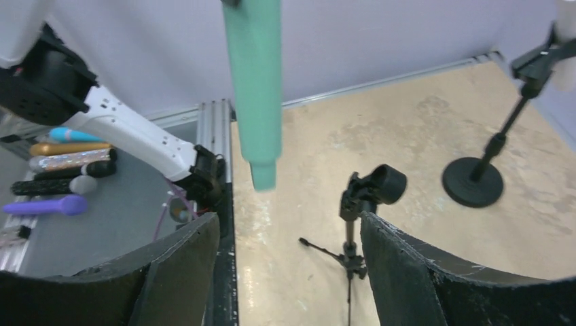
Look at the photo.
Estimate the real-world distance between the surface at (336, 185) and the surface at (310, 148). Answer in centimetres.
11.7
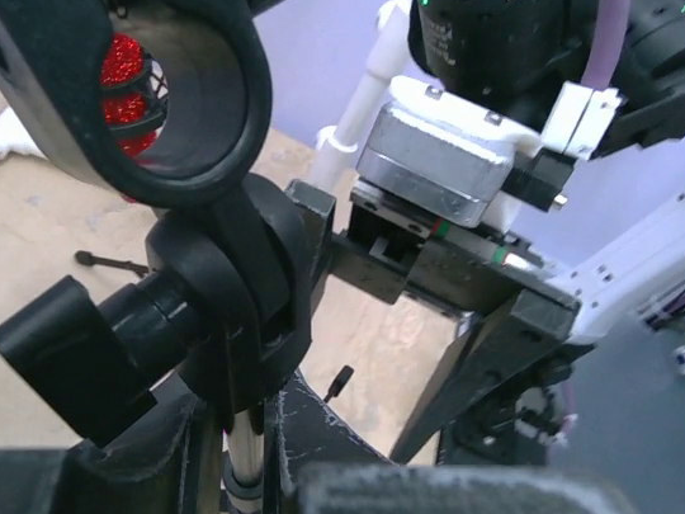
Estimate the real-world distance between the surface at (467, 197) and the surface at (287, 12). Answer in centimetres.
68.3
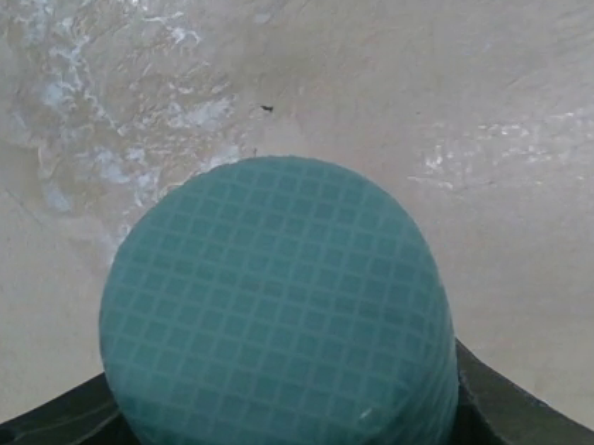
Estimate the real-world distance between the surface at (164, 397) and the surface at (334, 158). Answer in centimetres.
15.4
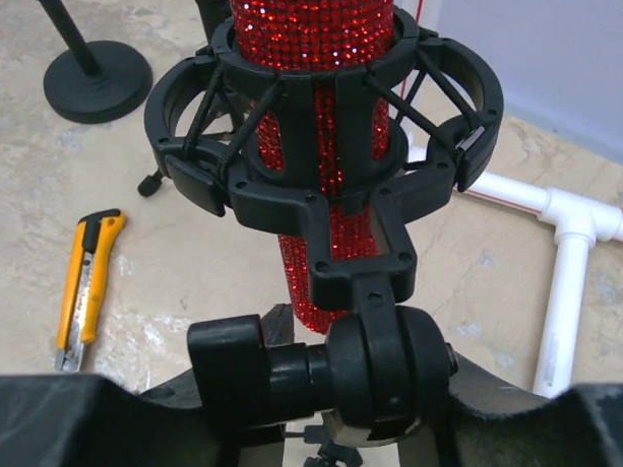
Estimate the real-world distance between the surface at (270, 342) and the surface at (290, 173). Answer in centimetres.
4.8
